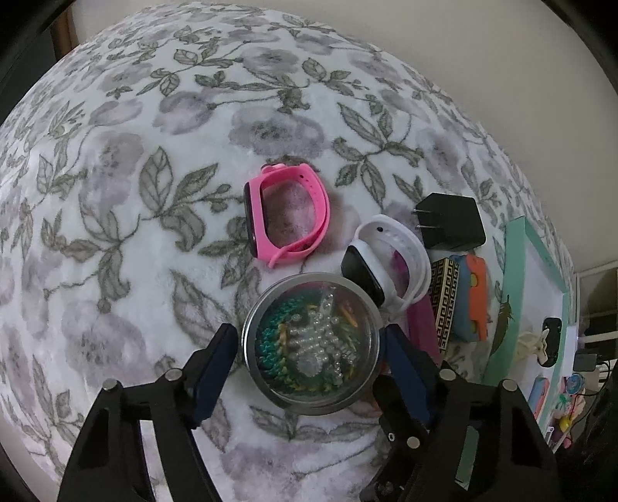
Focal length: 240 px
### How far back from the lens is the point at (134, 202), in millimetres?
The camera is 121 millimetres from the point at (134, 202).

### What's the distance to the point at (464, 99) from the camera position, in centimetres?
It's 25.4 centimetres away.

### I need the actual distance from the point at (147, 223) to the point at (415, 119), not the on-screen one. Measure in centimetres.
About 26.0 centimetres apart.

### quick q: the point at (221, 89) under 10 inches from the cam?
yes

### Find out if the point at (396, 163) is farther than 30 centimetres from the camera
no

